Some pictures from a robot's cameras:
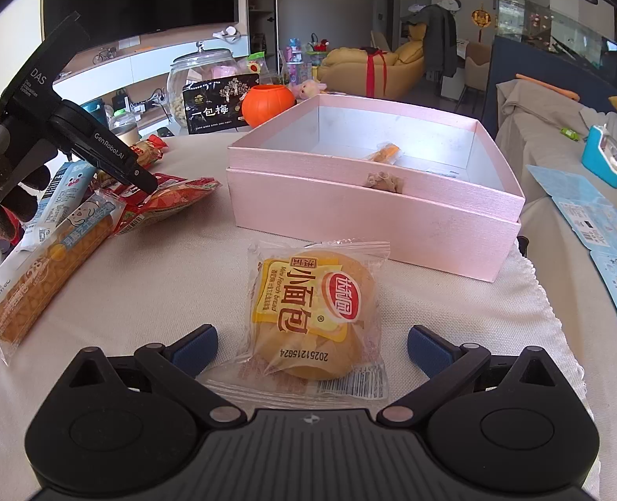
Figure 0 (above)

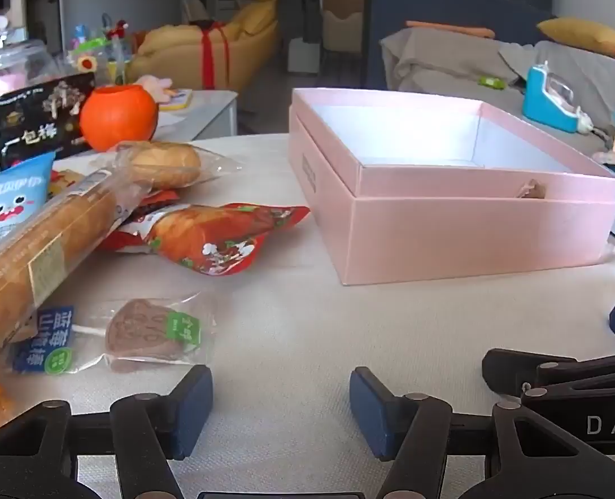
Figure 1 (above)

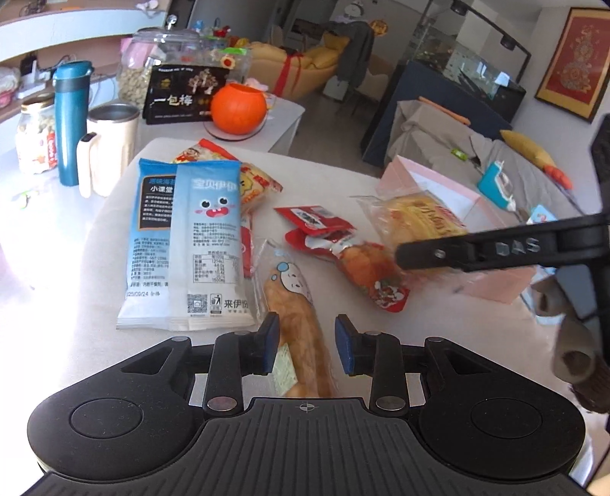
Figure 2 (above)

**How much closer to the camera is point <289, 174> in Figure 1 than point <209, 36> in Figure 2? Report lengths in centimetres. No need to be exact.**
226 centimeters

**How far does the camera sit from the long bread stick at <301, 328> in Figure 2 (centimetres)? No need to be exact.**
16 centimeters

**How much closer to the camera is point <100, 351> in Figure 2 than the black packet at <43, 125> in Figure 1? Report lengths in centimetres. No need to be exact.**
55 centimeters

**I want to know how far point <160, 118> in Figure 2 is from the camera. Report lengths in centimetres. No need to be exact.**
62 centimeters

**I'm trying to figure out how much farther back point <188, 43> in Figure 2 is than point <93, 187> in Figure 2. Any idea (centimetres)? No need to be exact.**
23 centimeters

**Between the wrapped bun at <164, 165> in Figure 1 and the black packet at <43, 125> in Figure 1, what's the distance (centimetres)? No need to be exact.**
61 centimeters

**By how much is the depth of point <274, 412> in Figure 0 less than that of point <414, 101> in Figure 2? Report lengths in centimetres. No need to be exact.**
161 centimeters

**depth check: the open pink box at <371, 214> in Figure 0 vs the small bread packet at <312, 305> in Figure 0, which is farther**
the open pink box

